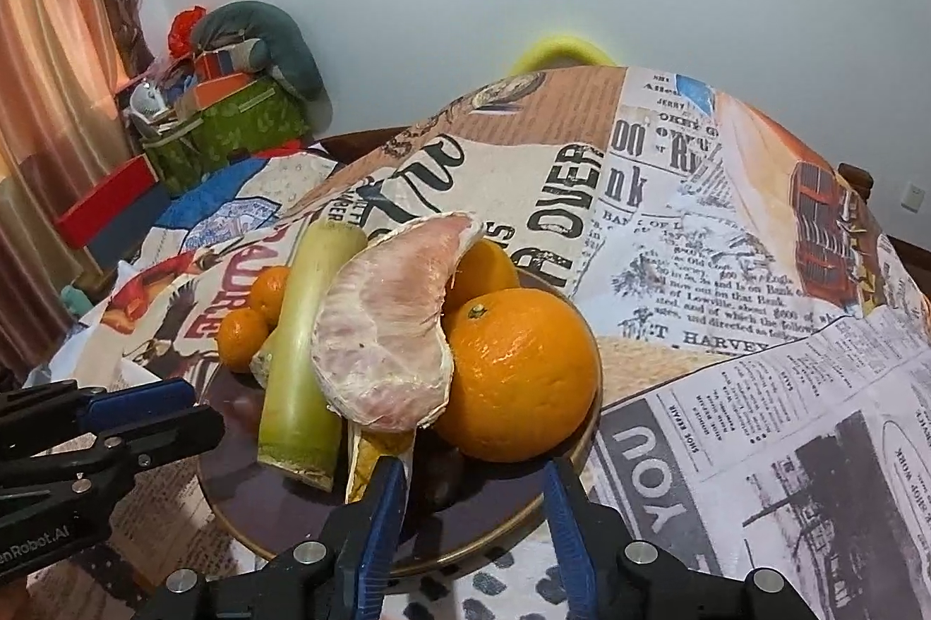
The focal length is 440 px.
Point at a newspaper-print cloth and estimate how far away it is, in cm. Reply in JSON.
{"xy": [709, 246], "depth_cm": 26.3}
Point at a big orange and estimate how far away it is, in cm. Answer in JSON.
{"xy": [524, 354], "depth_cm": 13.9}
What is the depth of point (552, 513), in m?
0.10
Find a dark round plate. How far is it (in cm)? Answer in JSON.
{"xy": [269, 513], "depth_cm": 15.7}
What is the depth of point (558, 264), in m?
0.28
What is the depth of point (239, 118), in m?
1.17
